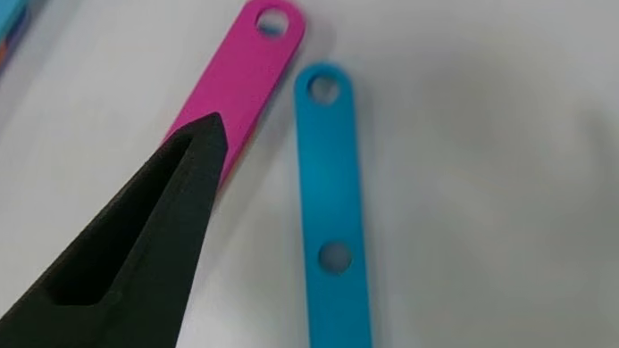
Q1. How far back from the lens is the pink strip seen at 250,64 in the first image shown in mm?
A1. 172

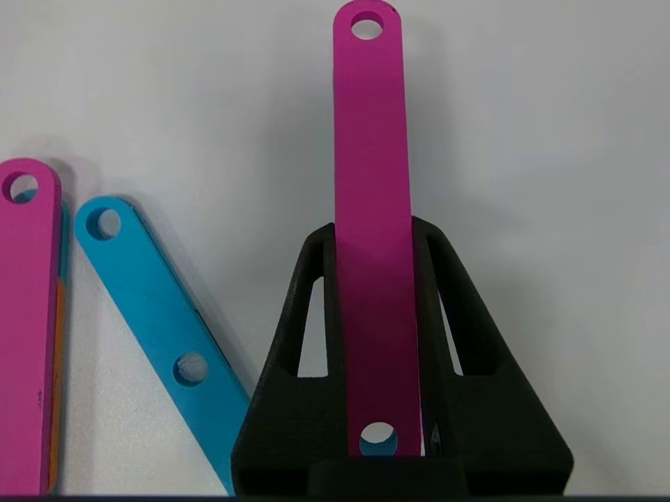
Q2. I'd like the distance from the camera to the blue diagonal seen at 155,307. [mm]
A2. 134

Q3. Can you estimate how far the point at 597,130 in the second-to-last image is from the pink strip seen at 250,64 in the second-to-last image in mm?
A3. 113

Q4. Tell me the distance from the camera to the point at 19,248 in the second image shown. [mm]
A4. 129

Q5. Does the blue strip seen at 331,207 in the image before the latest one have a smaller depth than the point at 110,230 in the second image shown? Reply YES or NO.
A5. NO

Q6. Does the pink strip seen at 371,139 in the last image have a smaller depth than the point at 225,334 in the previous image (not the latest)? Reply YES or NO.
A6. YES

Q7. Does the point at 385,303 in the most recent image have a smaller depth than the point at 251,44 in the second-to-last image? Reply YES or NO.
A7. YES

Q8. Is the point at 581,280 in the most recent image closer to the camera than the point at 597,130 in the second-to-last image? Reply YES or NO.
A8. YES

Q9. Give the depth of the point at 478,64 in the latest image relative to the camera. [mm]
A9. 157

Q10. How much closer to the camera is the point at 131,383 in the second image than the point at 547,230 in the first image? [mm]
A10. 39

